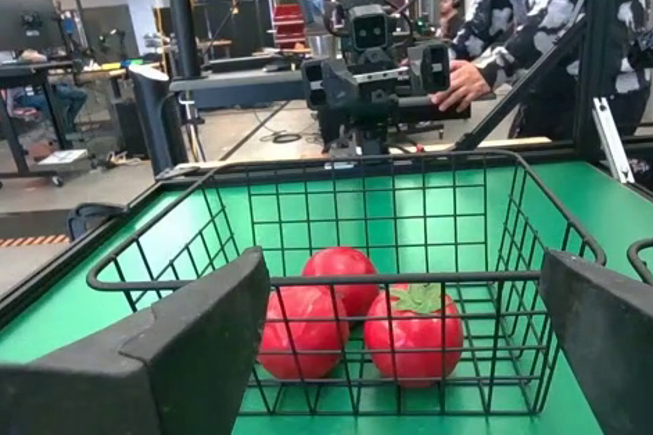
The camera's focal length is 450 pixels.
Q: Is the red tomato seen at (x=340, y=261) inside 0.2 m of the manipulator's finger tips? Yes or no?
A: No.
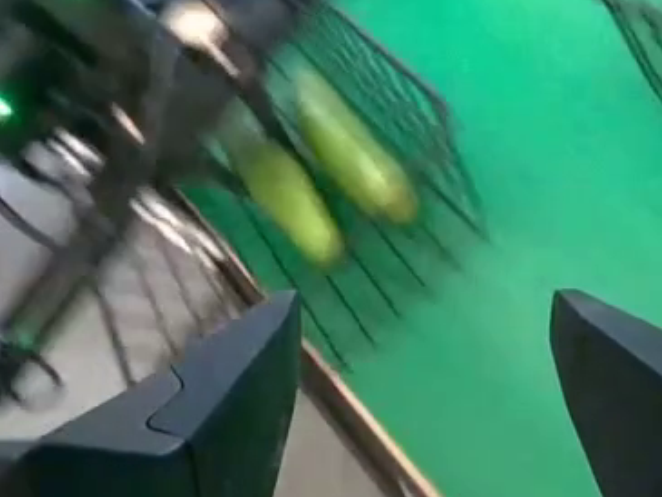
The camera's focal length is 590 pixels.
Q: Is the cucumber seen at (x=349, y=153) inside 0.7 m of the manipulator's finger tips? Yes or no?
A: Yes.
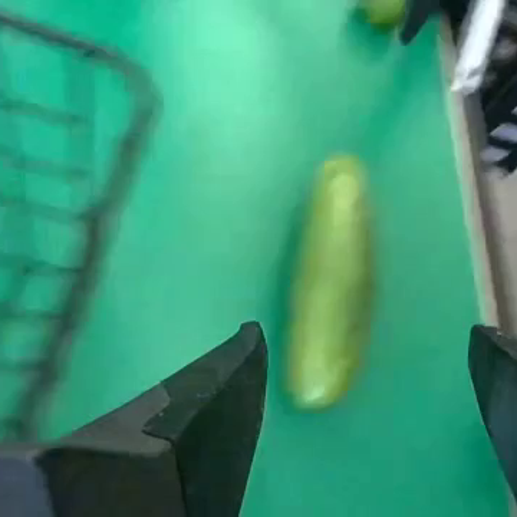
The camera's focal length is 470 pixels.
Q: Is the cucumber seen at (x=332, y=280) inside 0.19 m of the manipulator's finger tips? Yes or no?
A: Yes.
